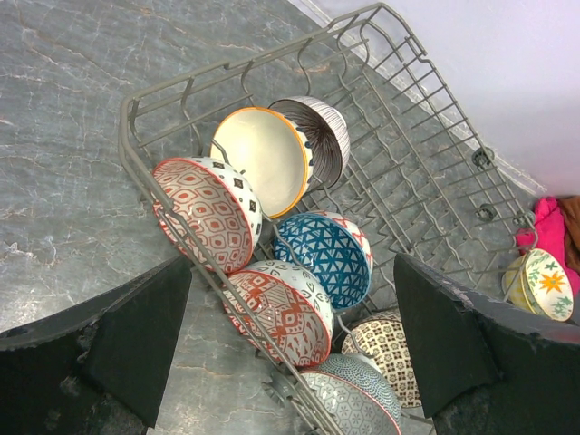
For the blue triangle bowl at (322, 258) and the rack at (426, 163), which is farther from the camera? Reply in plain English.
Of the blue triangle bowl at (322, 258) and the rack at (426, 163), the one with the larger depth is the rack.
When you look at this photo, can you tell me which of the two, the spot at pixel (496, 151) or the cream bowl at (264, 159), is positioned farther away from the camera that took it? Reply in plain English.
Of the spot at pixel (496, 151) and the cream bowl at (264, 159), the more remote from the camera is the spot at pixel (496, 151).
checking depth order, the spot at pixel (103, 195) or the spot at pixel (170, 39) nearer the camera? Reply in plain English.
Comparing how far the spot at pixel (103, 195) and the spot at pixel (170, 39) are from the camera, the nearer is the spot at pixel (103, 195).
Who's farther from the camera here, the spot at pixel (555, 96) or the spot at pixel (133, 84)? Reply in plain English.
Of the spot at pixel (555, 96) and the spot at pixel (133, 84), the one with the larger depth is the spot at pixel (555, 96).
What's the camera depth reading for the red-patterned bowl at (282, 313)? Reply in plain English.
The red-patterned bowl at (282, 313) sits 35.1 cm from the camera.
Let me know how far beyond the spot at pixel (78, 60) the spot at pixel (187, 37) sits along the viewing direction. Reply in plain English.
The front-to-back separation from the spot at pixel (78, 60) back to the spot at pixel (187, 37) is 7.1 cm.
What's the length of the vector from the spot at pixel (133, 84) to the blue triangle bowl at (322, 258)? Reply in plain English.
A straight line from the spot at pixel (133, 84) to the blue triangle bowl at (322, 258) would be 28.1 cm long.
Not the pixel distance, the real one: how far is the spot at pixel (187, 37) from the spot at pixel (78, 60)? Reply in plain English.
Taking depth into account, the spot at pixel (187, 37) and the spot at pixel (78, 60) are 13.0 cm apart.
